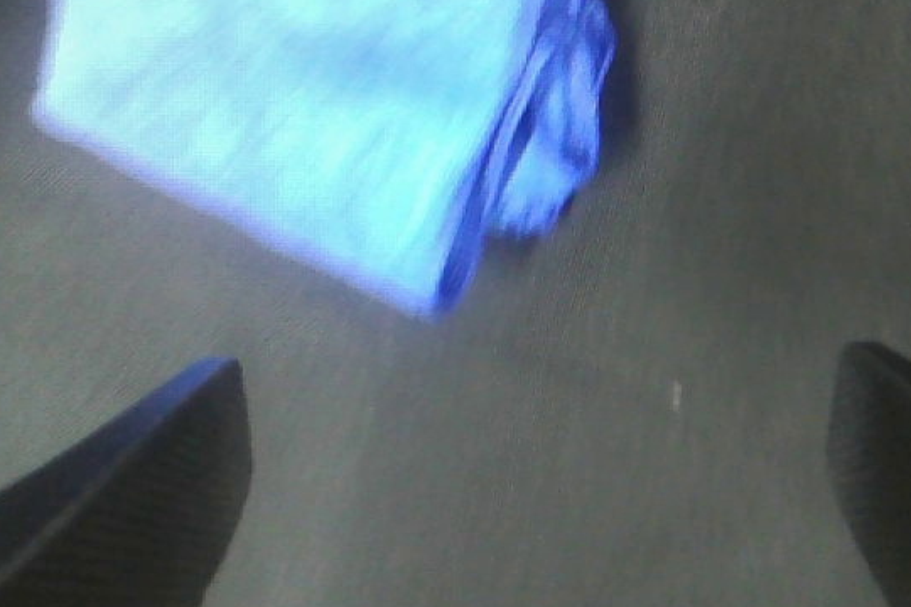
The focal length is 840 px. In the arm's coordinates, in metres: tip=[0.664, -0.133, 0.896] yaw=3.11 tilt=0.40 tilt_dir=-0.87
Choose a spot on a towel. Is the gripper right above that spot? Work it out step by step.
Towel: at (329, 56)
Spot straight below the gripper: (648, 263)
Error right in the image ~ -0.088 m
Error up in the image ~ 0.060 m
Image right, in the arm's axes = (cos(yaw), sin(yaw)) = (cos(3.11), sin(3.11)) = (-1.000, 0.032)
Image up, in the arm's axes = (-sin(yaw), cos(yaw)) = (-0.032, -1.000)
Move = error right * image right + error up * image up = -0.088 * (-1.000, 0.032) + 0.060 * (-0.032, -1.000) = (0.086, -0.063) m
Goal = tip + move = (0.664, -0.133) + (0.086, -0.063) = (0.750, -0.196) m
Length of the move = sqrt(0.086**2 + (-0.063)**2) = 0.107 m
Lined up (within 0.02 m)? 0.107 >= 0.02, so no
